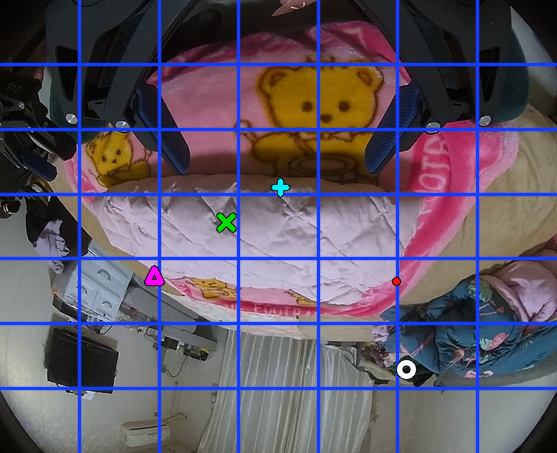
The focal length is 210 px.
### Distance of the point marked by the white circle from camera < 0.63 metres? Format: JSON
{"value": false}

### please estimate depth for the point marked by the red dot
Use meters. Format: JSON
{"value_m": 0.568}

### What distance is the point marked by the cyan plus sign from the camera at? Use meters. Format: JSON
{"value_m": 0.260}

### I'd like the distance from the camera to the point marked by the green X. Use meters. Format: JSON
{"value_m": 0.279}

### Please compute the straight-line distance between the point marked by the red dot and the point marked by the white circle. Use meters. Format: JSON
{"value_m": 1.788}

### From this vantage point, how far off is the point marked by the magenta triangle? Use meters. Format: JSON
{"value_m": 0.841}

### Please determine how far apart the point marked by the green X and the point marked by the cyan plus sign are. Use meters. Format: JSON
{"value_m": 0.085}

